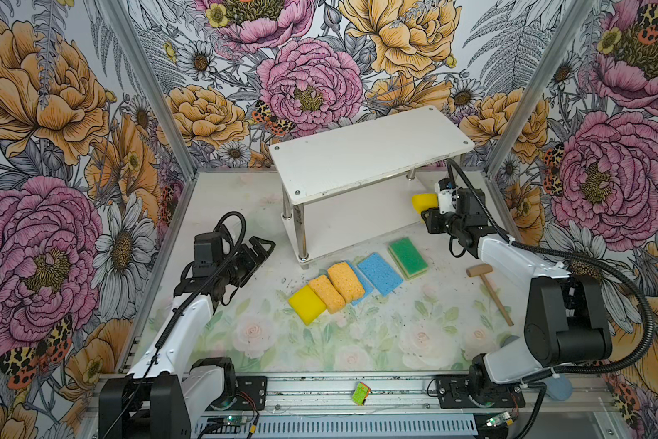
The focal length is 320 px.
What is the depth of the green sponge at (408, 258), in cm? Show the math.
Actual span ≈ 12.4 cm
Edges: (398, 240), (419, 276)
Span in the image = √((419 − 398)² + (276 − 240)²) = 42 px
Distance from the camera = focal length × actual span / span in the image = 320 × 12.4 / 42 = 94.5 cm
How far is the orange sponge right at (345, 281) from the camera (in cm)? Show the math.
Actual span ≈ 11.9 cm
Edges: (334, 263), (356, 299)
Span in the image = √((356 − 334)² + (299 − 263)²) = 42 px
Distance from the camera = focal length × actual span / span in the image = 320 × 11.9 / 42 = 90.7 cm
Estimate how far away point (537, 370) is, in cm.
53.0
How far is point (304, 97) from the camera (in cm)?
104.9
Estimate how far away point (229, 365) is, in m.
0.68
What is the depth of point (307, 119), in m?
1.11
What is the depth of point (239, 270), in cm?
73.8
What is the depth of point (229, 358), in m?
0.69
